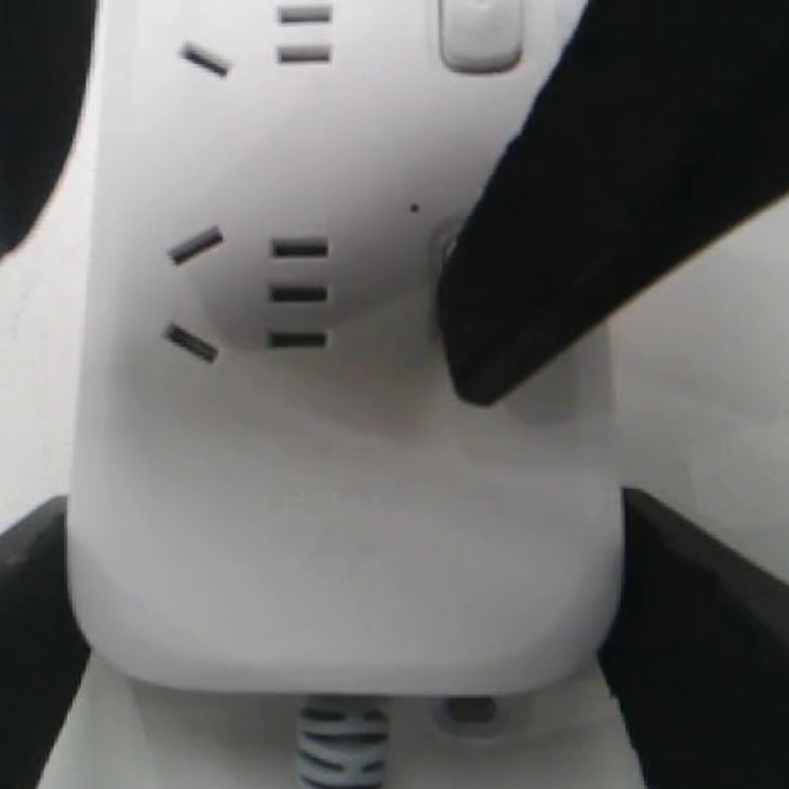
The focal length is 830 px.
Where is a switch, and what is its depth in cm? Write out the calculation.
Location: (479, 29)
Edges: (440, 37), (520, 37)
Span in the image = 520 − 440 = 80 px
Physical span ≈ 1.1 cm
Depth = focal length × physical span ÷ span in the image = 830 × 1.1 ÷ 80 = 11.4 cm
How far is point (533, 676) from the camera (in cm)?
10.0
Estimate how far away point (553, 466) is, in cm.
10.4
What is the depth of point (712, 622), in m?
0.090
